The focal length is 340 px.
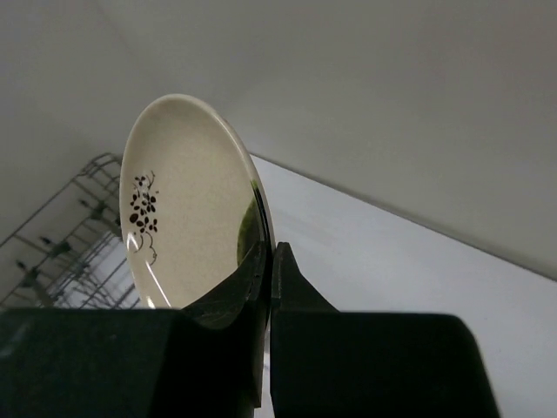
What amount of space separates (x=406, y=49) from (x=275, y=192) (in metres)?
0.400

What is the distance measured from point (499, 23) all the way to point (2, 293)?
872mm

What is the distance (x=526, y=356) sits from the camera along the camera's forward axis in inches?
15.34

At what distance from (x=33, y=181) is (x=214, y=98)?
0.395 m

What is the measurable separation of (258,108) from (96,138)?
39.1 cm

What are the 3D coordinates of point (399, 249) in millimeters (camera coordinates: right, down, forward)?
(172, 65, 515)

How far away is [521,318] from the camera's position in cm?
41.2

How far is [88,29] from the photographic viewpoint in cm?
64.5

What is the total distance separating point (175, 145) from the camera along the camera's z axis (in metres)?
0.192

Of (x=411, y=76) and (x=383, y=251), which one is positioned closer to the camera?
(x=411, y=76)

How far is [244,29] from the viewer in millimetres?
429

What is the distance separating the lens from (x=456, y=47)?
27.8 centimetres

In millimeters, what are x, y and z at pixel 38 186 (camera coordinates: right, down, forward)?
(-495, -39, 676)

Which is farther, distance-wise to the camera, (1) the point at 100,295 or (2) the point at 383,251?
(1) the point at 100,295

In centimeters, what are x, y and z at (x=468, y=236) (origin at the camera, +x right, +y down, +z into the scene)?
(26.1, 4.3, 48.6)

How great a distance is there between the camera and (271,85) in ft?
1.614

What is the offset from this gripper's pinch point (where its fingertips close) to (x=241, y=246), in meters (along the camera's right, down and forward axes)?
(-0.016, 0.000, 0.018)

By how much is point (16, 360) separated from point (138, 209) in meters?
0.209

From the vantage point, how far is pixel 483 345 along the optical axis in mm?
409

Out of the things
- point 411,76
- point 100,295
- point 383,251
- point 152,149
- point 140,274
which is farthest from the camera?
point 100,295

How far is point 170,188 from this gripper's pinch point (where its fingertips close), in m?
0.091

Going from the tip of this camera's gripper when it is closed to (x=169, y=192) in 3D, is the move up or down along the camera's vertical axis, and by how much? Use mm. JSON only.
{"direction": "up", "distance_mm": 27}

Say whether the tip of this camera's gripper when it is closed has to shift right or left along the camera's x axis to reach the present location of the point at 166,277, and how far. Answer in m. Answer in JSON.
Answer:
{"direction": "left", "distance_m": 0.072}

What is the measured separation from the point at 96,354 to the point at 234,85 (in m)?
0.573

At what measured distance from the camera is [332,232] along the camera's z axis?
572mm

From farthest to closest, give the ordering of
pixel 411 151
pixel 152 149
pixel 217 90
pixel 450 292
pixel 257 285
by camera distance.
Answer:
pixel 217 90 > pixel 450 292 > pixel 411 151 > pixel 152 149 > pixel 257 285
